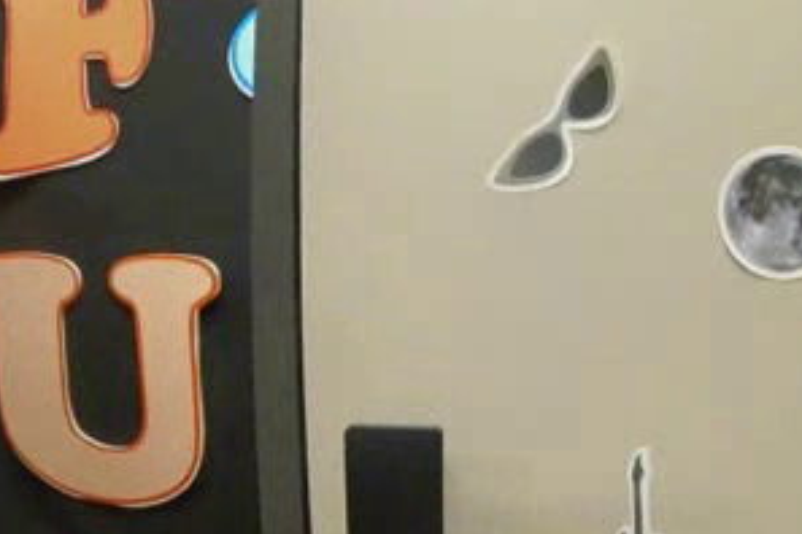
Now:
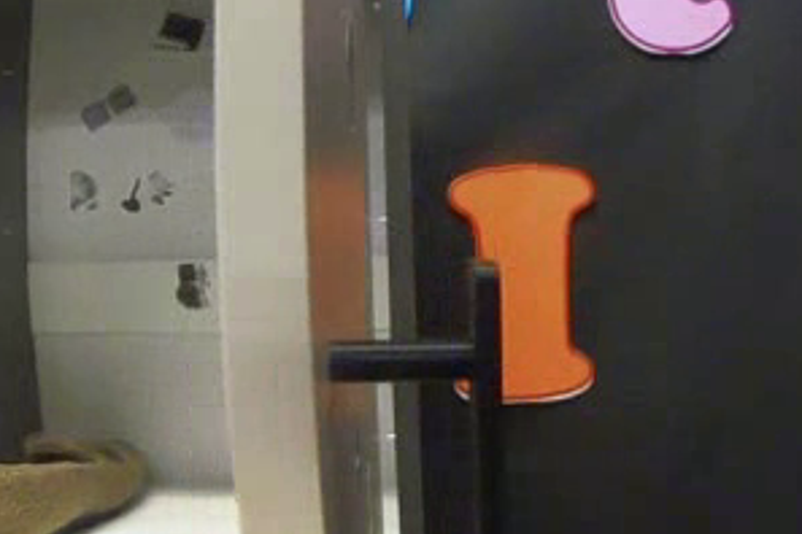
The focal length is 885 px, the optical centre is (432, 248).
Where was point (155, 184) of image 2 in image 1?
hidden
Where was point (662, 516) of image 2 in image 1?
out of view
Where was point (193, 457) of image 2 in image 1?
out of view
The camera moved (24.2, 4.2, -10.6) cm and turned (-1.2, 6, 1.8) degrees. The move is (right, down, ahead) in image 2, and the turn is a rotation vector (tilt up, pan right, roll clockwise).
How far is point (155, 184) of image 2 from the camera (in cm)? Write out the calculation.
Match in image 1: hidden, so can't triangulate
Depth by eye ≈ 76.0 cm
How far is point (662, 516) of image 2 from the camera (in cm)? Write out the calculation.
Match in image 1: out of view, so can't triangulate
Depth by eye ≈ 93.1 cm
